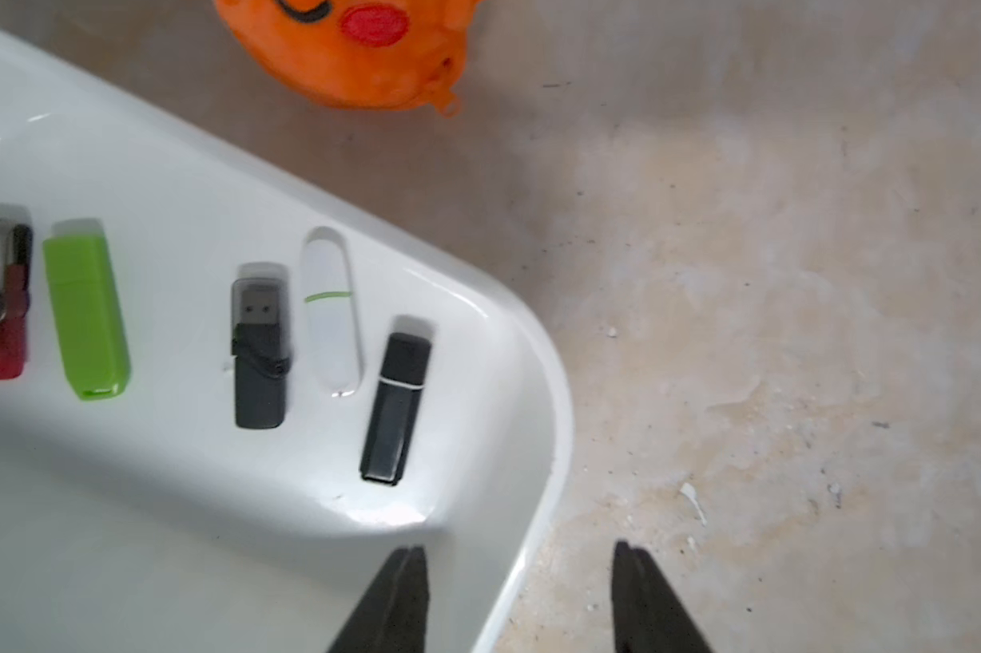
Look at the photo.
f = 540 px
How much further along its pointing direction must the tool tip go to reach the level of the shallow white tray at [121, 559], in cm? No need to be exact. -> ~7 cm.
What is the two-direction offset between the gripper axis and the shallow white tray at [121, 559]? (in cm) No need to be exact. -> Left: 14 cm, down: 9 cm.
